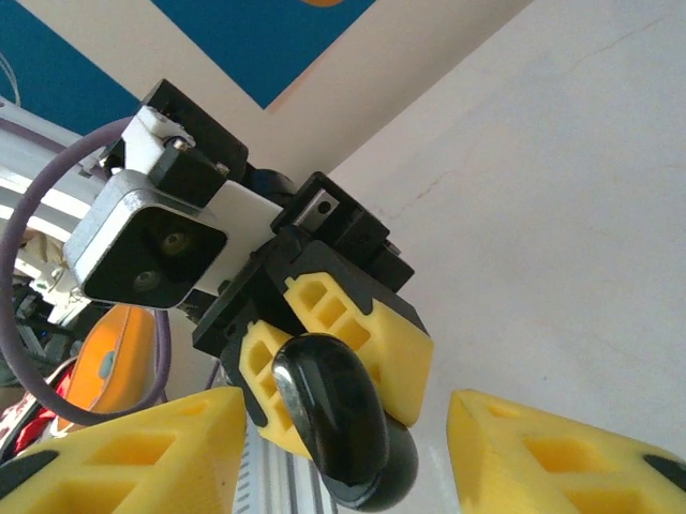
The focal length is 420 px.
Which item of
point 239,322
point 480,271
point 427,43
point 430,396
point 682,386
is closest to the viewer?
point 239,322

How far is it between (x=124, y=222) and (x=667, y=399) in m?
0.303

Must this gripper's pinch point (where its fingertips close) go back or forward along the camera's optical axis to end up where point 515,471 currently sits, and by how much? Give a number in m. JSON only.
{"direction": "back", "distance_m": 0.034}

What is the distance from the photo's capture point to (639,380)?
26.3 centimetres

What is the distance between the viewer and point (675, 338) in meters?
0.262

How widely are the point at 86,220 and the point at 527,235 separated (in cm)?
34.5

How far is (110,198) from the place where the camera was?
5.40 inches

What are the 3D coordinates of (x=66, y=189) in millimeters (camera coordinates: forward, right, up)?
(302, -199, 49)

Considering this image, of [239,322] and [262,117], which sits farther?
[262,117]

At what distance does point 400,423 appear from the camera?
130mm

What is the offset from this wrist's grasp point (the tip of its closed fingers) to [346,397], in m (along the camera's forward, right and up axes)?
(0.006, 0.000, 0.000)

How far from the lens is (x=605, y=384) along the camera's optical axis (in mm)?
274

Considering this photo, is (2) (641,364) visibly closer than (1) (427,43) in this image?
Yes

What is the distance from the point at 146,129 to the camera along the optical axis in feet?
0.509

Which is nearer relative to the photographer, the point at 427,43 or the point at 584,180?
the point at 584,180

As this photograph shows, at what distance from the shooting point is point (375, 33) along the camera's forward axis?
63.0 centimetres

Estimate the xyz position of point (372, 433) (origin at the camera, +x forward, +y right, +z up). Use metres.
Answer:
(0.099, 0.007, -0.042)

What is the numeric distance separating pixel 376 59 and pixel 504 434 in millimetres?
676

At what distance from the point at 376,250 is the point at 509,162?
0.979 feet

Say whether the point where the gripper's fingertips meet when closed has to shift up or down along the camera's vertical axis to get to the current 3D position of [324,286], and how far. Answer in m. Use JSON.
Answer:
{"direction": "up", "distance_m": 0.023}

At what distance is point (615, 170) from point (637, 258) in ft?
0.295

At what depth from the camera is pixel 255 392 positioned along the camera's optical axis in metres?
0.156

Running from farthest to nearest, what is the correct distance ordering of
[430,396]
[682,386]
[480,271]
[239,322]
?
[480,271]
[430,396]
[682,386]
[239,322]

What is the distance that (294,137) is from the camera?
708 millimetres

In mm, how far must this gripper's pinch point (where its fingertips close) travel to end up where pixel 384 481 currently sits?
28

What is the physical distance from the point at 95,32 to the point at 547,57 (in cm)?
58.5

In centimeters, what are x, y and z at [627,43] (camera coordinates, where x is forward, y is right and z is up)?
(41.8, 28.8, 21.5)
